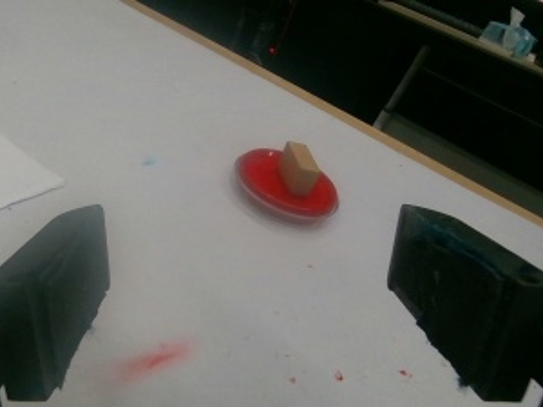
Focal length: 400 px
Edge to edge, how wide is the small pale wooden block? In metres, please.
Answer:
0.02 metres
Quick one: depth of the small pale wooden block? In metres, please.
Answer:
0.26 metres
